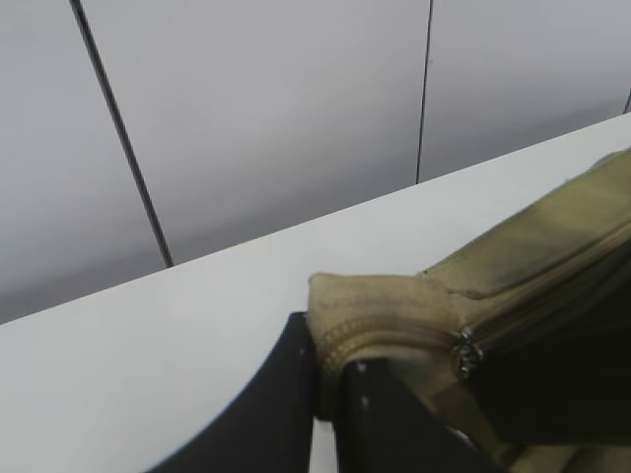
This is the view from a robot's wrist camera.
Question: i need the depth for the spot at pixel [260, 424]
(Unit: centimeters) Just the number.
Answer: 7.3

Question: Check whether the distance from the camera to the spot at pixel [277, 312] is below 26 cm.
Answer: No.

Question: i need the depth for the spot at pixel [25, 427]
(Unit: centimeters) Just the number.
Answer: 36.1

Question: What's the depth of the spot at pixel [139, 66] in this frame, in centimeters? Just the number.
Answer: 43.8

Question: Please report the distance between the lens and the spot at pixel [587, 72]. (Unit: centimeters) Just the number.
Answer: 68.3

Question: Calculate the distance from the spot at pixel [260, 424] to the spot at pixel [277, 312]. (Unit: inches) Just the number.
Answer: 14.2

